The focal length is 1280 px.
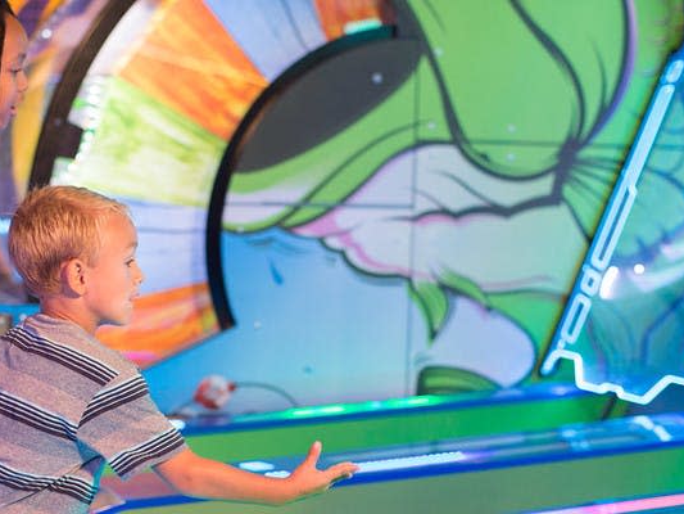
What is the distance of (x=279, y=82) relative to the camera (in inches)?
144

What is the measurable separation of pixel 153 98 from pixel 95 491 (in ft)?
6.71

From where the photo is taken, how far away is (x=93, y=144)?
3.41 m

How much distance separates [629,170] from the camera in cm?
428

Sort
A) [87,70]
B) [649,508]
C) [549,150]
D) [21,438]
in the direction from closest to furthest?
1. [21,438]
2. [649,508]
3. [87,70]
4. [549,150]

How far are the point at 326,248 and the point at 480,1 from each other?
0.90 m

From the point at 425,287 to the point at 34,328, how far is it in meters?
2.53

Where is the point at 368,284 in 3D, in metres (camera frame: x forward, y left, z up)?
(3.91, -0.08, -0.08)

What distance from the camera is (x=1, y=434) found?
1505mm

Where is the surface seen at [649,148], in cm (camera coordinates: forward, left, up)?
(427, -101, 36)

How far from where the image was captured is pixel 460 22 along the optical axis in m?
3.93

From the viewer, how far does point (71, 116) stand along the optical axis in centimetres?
336

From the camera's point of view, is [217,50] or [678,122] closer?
[217,50]

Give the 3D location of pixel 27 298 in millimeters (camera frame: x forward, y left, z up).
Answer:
(3264, 811, -108)

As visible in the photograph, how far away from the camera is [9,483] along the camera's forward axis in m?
1.50

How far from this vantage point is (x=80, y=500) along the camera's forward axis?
156 cm

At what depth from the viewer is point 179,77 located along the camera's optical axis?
3.54 meters

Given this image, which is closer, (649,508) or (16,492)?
(16,492)

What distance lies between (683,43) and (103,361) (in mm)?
3197

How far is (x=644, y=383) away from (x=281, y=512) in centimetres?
175

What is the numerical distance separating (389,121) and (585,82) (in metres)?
0.74

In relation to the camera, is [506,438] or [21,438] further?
[506,438]

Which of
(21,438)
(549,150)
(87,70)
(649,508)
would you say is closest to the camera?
(21,438)
